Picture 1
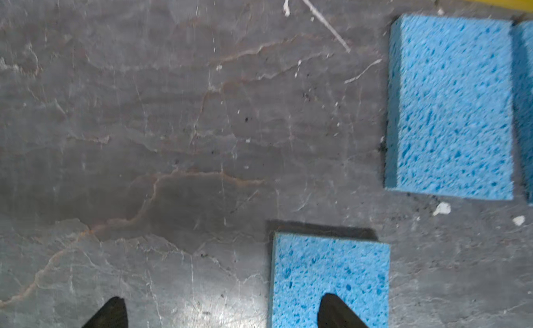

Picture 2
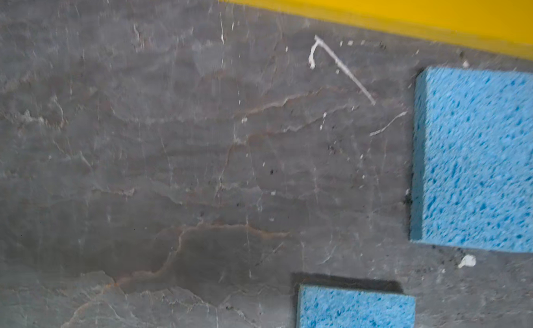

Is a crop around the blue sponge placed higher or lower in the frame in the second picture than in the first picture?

lower

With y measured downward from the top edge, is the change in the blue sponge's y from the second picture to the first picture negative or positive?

negative

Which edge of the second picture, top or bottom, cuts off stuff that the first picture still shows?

bottom

